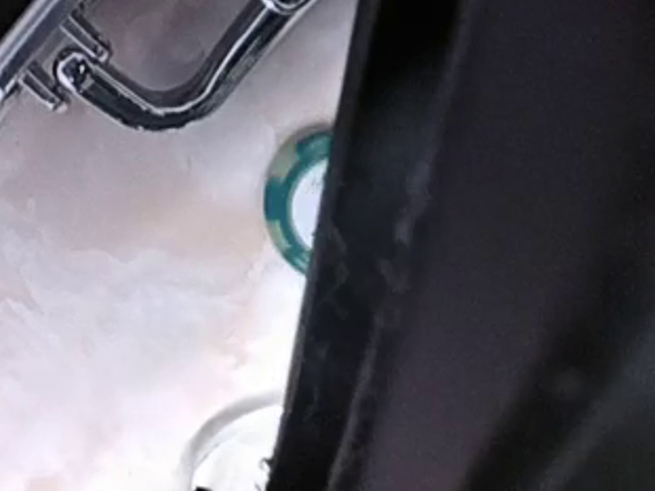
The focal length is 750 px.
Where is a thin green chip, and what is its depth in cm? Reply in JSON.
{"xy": [293, 197], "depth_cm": 18.2}
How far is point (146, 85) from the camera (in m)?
0.174
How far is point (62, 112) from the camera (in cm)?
17.4
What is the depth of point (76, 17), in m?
0.146
